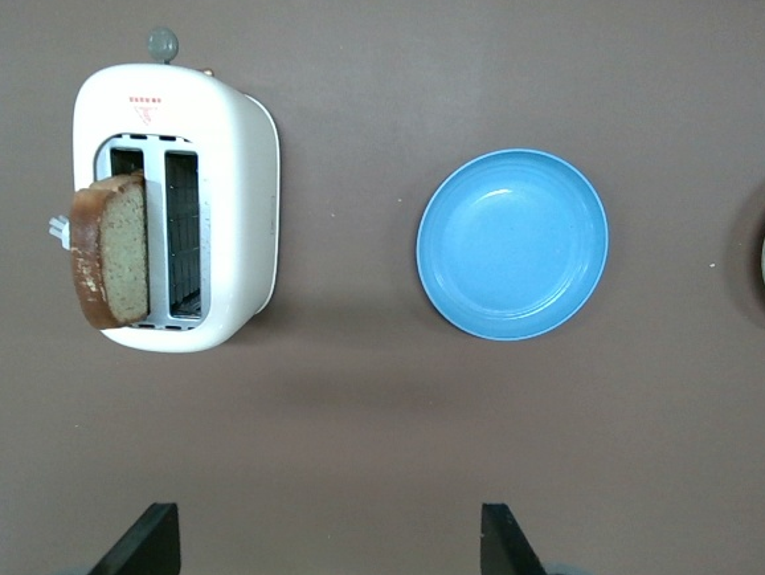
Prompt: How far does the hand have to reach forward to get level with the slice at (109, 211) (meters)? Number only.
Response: 0.187

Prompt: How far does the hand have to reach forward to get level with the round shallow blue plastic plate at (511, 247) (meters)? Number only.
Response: 0.394

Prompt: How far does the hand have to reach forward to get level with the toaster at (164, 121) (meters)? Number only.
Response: 0.225

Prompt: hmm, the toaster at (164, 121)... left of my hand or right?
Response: left

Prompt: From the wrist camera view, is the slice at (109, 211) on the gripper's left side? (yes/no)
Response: Yes

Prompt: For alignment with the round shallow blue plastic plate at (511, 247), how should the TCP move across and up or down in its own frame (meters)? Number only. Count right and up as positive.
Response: [+0.167, +0.105]

